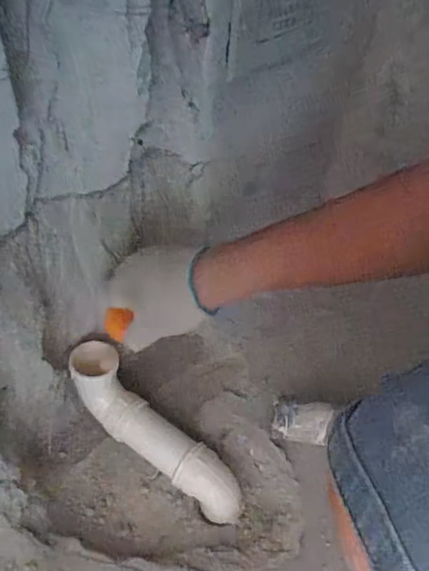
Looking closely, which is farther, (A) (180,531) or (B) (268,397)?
(B) (268,397)

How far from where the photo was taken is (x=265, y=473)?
22.41 inches

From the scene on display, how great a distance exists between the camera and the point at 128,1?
13.81 inches

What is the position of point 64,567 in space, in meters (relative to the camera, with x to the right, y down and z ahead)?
(-0.147, 0.278, 0.464)

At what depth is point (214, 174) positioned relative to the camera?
53.2 cm

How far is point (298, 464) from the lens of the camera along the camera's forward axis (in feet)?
1.87

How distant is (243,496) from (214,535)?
0.05m

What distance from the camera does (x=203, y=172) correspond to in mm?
525

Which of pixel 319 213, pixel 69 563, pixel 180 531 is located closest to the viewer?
pixel 319 213

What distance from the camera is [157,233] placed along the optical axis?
579 mm

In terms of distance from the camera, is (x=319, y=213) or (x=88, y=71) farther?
(x=319, y=213)

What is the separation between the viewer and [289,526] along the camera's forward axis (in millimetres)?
527

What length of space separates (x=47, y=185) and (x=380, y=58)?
0.42 metres

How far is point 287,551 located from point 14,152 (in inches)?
18.42

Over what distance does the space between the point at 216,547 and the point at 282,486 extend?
10.1 cm

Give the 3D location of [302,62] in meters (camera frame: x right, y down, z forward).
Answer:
(0.092, -0.234, 0.522)

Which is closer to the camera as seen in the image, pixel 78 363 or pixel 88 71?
pixel 88 71

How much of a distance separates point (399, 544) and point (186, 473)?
1.270 feet

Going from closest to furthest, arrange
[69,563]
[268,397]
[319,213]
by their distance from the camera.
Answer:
[319,213] → [69,563] → [268,397]

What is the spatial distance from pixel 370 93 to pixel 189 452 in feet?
1.58

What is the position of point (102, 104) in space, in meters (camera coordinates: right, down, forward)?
(-0.091, -0.147, 0.400)

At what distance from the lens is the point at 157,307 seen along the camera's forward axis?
435mm

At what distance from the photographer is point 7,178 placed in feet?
1.22
